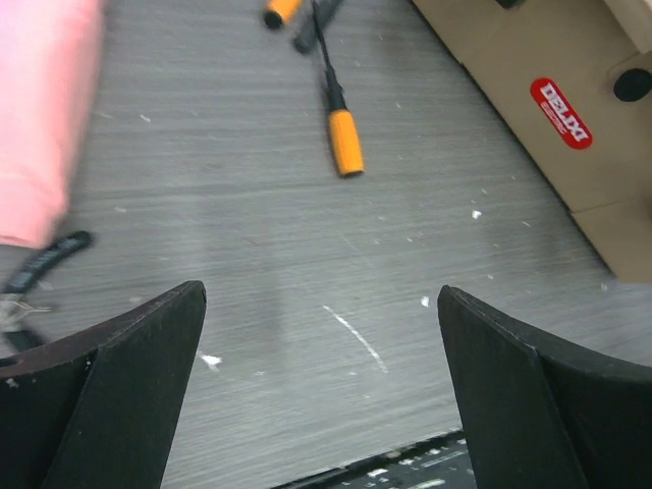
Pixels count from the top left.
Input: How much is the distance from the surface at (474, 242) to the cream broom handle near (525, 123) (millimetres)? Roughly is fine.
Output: I don't see the cream broom handle anywhere in the frame.
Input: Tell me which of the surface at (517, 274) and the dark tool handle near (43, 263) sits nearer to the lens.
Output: the dark tool handle near (43, 263)
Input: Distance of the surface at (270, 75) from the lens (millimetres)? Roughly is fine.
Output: roughly 339 mm
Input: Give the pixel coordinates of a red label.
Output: (559, 112)
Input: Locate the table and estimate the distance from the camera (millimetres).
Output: (322, 409), 313 mm
